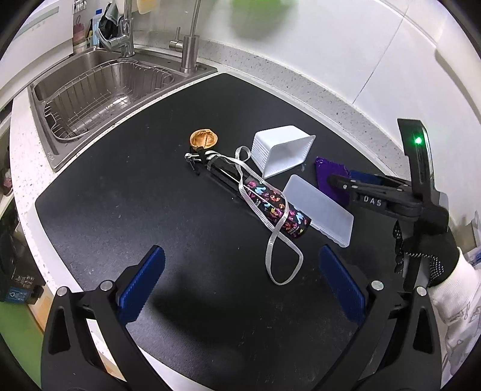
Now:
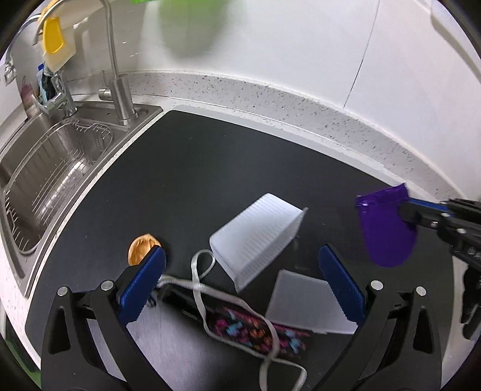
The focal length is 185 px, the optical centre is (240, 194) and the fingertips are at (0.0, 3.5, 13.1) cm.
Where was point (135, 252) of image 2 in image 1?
[196, 136]
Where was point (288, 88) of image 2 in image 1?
[315, 80]
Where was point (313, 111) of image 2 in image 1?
[329, 100]
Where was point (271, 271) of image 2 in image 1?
[285, 176]
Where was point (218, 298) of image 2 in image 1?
[251, 173]
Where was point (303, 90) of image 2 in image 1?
[325, 83]
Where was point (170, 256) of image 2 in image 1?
[219, 147]
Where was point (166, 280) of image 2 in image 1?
[216, 154]
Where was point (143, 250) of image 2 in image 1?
[201, 140]
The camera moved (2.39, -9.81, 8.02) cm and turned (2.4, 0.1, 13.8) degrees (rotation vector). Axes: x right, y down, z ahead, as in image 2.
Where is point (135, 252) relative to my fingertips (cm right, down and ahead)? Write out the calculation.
In image 1: (196, 136)
Lens distortion: too large to triangulate
Estimated depth ≈ 13.9 cm
Right of the camera ≈ -9.3 cm
Down from the camera ≈ 5.1 cm
From the fingertips = (right, down, depth) − fingertips = (-9.3, 5.1, 13.9) − (0.0, 3.5, 13.1) = (-9.3, 1.6, 0.8) cm
Between the fingers? no
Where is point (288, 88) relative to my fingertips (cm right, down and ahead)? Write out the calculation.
In image 1: (315, 80)
Lens distortion: too large to triangulate
Estimated depth ≈ 25.8 cm
Right of the camera ≈ 7.9 cm
Down from the camera ≈ -17.2 cm
From the fingertips = (right, down, depth) − fingertips = (7.9, -17.2, 25.8) − (0.0, 3.5, 13.1) = (7.9, -20.7, 12.7) cm
Between the fingers? no
